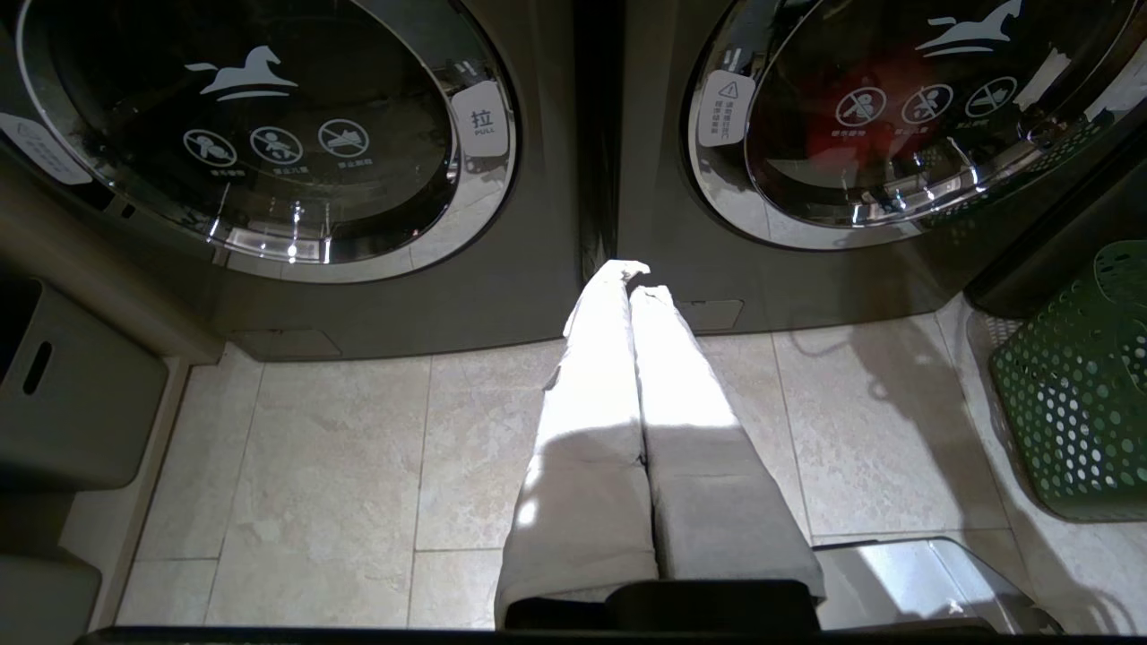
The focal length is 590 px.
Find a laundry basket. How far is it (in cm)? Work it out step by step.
Position in the image: (1069, 365)
Opposite edges: (1069, 286), (1069, 519)
Apparent size = 519 − 286 = 233 px
Real size ≈ 38.1 cm
Depth = focal length × real size / apparent size = 590 × 38.1 / 233 = 96.5 cm
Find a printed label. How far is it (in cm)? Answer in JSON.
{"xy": [727, 95], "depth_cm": 63.7}
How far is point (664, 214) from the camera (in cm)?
82.8
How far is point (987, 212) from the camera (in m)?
0.87
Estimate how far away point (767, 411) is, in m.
1.10
